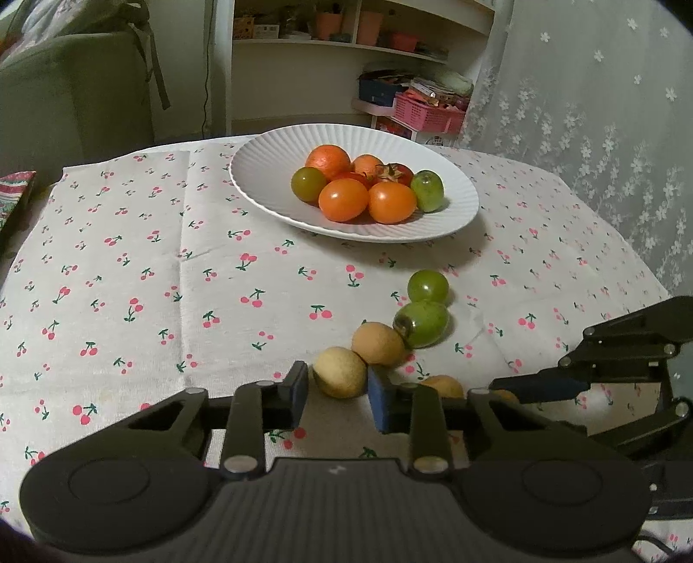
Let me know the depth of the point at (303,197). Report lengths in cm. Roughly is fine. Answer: Maybe 24 cm.
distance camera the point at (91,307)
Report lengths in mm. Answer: It's 175 mm away.
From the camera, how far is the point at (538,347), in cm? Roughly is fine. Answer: 20 cm, roughly.
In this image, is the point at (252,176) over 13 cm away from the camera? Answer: yes
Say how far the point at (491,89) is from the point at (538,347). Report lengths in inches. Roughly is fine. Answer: I'd say 43 in.
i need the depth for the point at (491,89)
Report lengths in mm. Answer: The depth is 867 mm.
